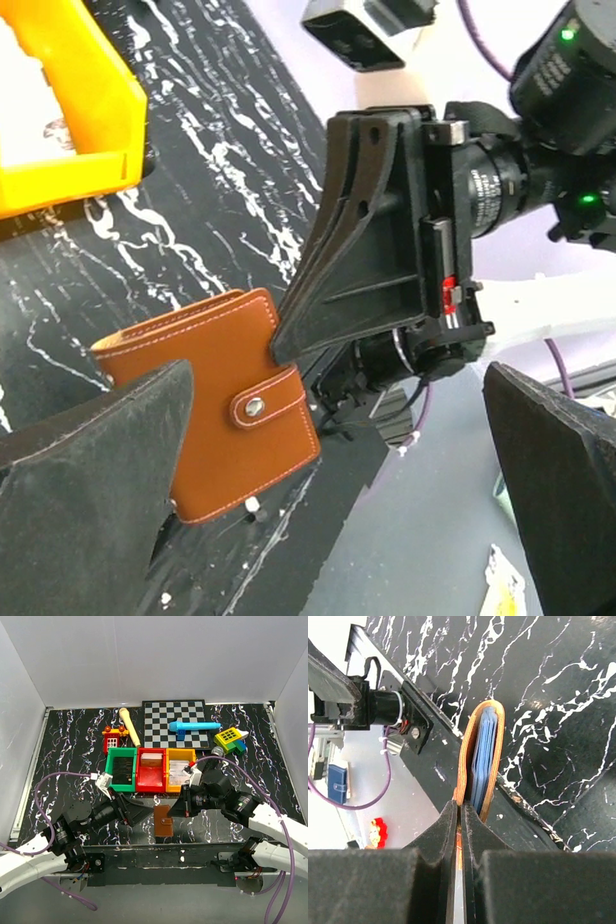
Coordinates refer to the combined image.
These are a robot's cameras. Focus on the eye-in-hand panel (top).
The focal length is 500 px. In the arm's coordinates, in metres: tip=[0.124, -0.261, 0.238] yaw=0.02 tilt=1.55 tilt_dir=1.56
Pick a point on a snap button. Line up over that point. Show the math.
Snap button: pixel (251, 406)
Spot straight below the gripper: (17, 513)
Offset right in the picture: about 0.041 m
Offset up in the picture: about 0.034 m
Picture right, in the arm's axes = (cos(yaw), sin(yaw)) = (cos(0.02), sin(0.02)) = (1.000, 0.020)
Picture up, in the arm's axes = (-sin(yaw), cos(yaw)) = (-0.020, 1.000)
Move = offset right * picture right + offset up * picture up = 0.041 * (1.000, 0.020) + 0.034 * (-0.020, 1.000) = (0.040, 0.035) m
New position = tip + move = (0.124, -0.261) + (0.040, 0.035) = (0.164, -0.226) m
Distance to move = sqrt(0.040^2 + 0.035^2) = 0.053 m
Lined up to begin with (within 0.02 m)? 0.053 >= 0.02, so no
